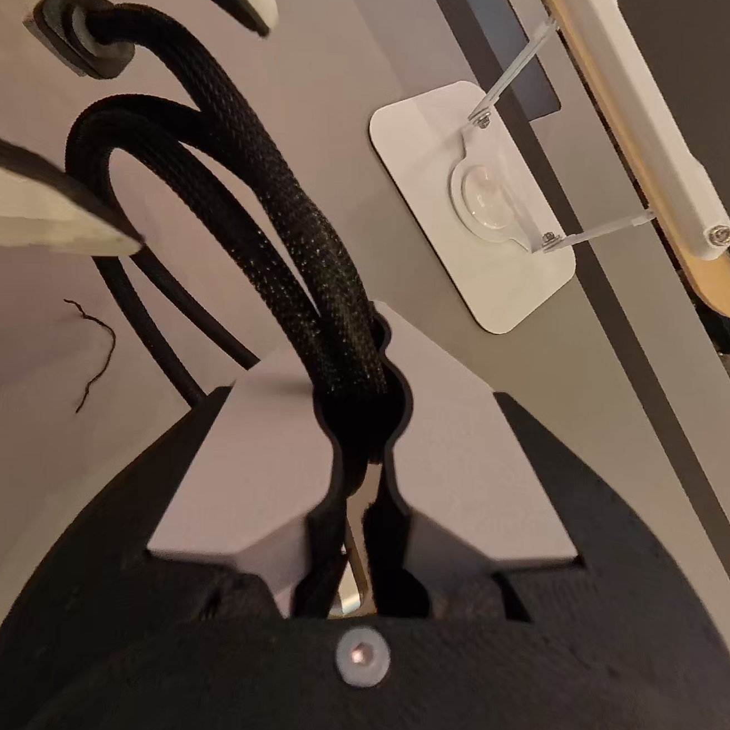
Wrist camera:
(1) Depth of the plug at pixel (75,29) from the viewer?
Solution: approx. 107mm
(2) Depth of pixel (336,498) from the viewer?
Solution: approx. 74mm
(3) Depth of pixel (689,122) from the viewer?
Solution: approx. 256mm
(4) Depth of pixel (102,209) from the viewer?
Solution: approx. 86mm
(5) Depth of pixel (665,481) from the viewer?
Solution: approx. 486mm
